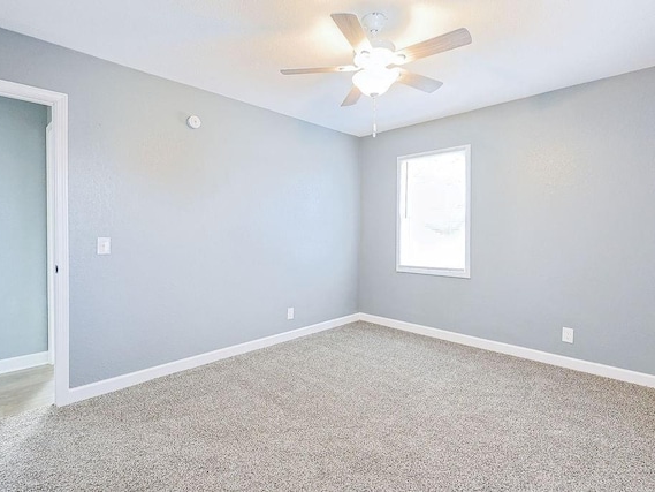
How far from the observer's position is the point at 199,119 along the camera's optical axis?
3.29 metres

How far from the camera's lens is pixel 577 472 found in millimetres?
1868

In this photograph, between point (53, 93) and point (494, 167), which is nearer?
point (53, 93)

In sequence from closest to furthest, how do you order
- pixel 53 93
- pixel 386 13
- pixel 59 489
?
1. pixel 59 489
2. pixel 386 13
3. pixel 53 93

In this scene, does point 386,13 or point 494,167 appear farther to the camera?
point 494,167

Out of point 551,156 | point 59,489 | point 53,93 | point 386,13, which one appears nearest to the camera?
point 59,489

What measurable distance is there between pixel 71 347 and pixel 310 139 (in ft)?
9.88

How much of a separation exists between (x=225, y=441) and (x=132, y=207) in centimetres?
189

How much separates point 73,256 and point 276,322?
2.00 meters

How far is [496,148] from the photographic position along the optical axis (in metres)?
3.70

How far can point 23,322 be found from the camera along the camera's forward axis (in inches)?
134

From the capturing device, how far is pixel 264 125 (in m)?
3.80

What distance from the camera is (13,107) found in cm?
329

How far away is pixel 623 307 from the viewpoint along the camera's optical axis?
2.99m

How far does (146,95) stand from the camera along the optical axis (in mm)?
2982

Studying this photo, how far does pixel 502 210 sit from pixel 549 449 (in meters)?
2.26

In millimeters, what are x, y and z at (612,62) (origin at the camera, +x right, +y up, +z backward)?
(2140, 1371, -2739)

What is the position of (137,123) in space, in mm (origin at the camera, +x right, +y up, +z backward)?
(-1497, 962, -2938)

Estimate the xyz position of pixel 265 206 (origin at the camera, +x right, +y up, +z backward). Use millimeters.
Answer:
(-644, 405, -3848)

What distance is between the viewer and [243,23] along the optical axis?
2.26 m

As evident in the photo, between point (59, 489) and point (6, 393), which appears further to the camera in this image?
point (6, 393)

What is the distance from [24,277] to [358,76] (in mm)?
3444

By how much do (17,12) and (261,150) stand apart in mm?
2012
